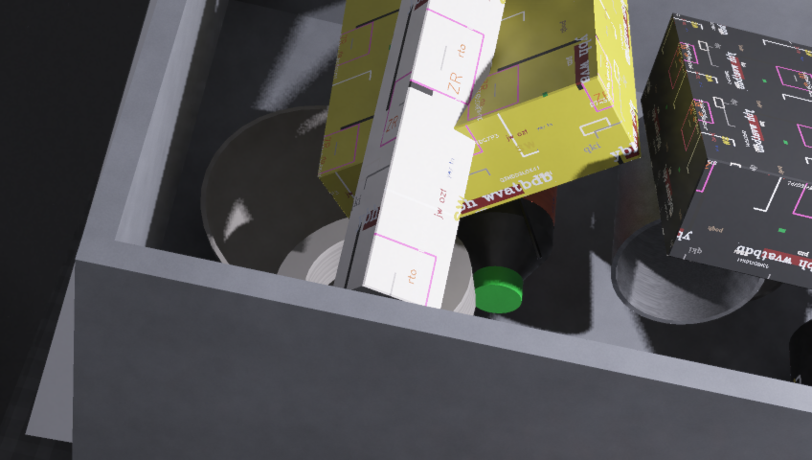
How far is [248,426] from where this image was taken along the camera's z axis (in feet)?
2.272

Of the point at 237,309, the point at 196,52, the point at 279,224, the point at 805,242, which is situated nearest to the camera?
the point at 237,309

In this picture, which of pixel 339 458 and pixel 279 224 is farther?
pixel 279 224

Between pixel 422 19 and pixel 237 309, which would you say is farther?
pixel 422 19

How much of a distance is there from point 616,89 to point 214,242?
10.20 inches

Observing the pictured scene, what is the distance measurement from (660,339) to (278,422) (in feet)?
1.026

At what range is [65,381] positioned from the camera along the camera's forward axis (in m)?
0.800

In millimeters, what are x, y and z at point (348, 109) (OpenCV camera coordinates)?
(-32, -66, 767)

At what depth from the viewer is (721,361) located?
898 mm

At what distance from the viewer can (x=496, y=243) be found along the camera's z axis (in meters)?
0.806

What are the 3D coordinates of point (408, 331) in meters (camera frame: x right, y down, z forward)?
(0.001, 0.044, 0.606)

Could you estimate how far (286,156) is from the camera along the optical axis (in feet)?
2.951

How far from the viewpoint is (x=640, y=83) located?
1018mm

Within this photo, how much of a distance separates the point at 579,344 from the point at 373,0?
305 millimetres

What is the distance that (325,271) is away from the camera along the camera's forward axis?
31.67 inches

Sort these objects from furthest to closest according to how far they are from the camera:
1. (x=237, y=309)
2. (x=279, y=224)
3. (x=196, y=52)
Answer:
(x=279, y=224) → (x=196, y=52) → (x=237, y=309)

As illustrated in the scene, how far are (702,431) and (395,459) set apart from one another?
155 millimetres

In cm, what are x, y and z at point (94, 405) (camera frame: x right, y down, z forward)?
(-15.6, 8.8, 69.3)

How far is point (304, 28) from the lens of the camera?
3.263ft

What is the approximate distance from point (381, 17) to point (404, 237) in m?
0.189

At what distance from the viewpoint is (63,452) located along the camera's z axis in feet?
2.543

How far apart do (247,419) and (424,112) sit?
0.177 meters

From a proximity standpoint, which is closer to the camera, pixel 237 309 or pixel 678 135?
pixel 237 309
